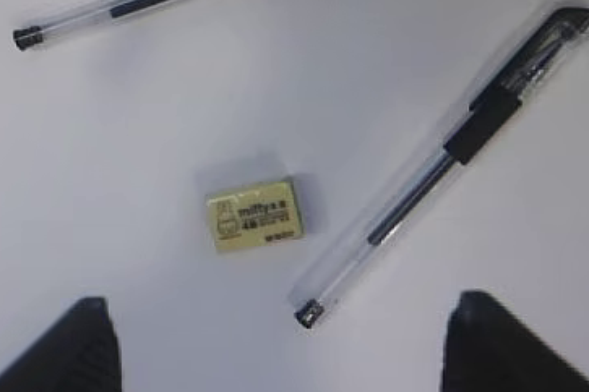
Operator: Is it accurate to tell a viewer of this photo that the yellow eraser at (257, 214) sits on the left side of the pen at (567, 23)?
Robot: Yes
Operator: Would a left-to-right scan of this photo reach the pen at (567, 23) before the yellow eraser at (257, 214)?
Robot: No
